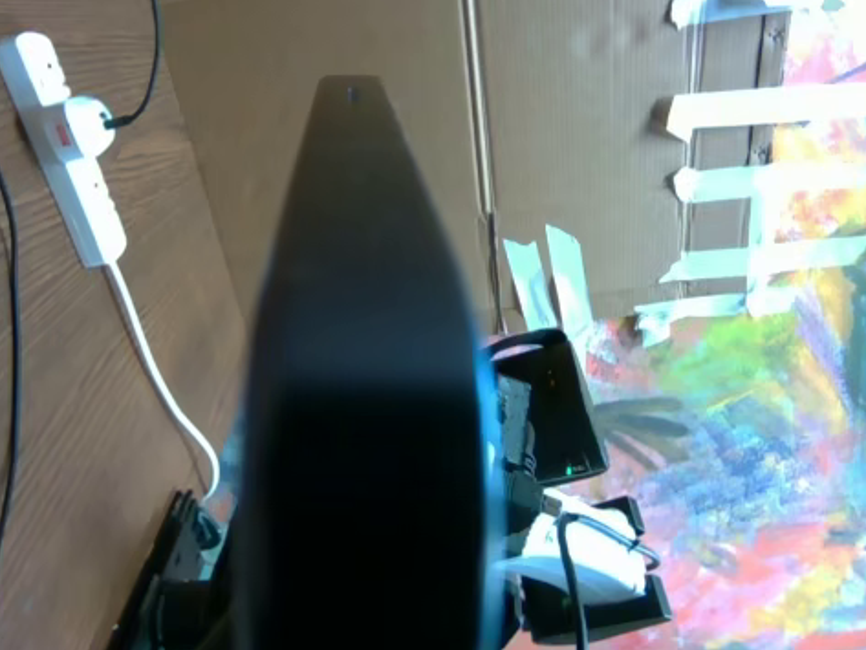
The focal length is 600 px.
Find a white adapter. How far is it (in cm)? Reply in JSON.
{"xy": [64, 119], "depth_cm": 49.3}
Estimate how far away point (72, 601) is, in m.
0.48
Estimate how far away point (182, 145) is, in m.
0.86
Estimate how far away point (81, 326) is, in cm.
55.5
